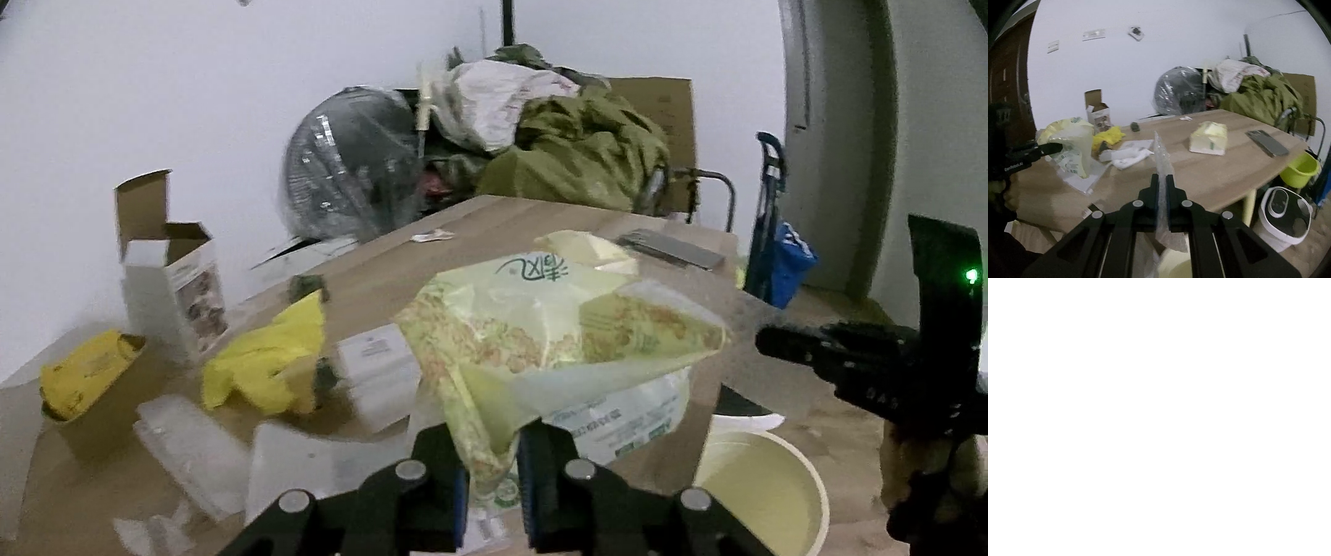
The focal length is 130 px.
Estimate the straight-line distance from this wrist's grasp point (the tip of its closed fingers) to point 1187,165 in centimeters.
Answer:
17.2

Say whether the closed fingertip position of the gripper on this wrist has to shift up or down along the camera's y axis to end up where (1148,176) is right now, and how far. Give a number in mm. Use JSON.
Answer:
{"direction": "down", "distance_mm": 35}

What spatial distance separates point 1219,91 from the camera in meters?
0.846

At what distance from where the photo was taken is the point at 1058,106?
65.2 centimetres

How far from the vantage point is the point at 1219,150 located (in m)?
0.299

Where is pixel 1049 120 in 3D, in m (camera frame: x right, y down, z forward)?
(-0.767, -0.155, 0.644)

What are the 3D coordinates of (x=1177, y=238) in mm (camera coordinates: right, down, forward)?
(12, 74, 81)

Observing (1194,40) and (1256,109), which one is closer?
(1256,109)

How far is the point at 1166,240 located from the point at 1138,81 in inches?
36.98

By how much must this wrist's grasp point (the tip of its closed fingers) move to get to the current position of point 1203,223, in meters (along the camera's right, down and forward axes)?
(0.021, 0.007, -0.070)

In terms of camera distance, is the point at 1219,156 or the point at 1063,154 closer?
the point at 1063,154

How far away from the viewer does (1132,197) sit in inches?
8.75

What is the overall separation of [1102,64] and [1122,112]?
14.90 inches

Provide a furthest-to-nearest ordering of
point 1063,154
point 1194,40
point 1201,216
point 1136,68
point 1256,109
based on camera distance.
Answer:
point 1194,40
point 1136,68
point 1256,109
point 1063,154
point 1201,216

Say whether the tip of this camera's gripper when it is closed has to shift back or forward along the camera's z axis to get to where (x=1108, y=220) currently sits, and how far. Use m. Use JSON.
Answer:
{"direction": "back", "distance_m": 0.064}

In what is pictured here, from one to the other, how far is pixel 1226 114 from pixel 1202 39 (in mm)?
893

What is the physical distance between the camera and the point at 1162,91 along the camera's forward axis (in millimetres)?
876

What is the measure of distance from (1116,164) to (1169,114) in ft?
2.263

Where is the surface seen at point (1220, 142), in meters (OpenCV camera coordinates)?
(0.142, -0.001, 0.293)

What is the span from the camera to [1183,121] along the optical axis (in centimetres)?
62.2

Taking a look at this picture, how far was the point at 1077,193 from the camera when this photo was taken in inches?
9.25

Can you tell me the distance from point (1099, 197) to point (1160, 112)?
816mm

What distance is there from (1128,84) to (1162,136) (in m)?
0.575

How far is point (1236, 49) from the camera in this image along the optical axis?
3.802 feet

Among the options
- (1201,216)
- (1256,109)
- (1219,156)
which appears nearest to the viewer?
(1201,216)

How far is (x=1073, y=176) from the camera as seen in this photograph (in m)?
0.293

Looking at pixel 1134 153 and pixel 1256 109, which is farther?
pixel 1256 109
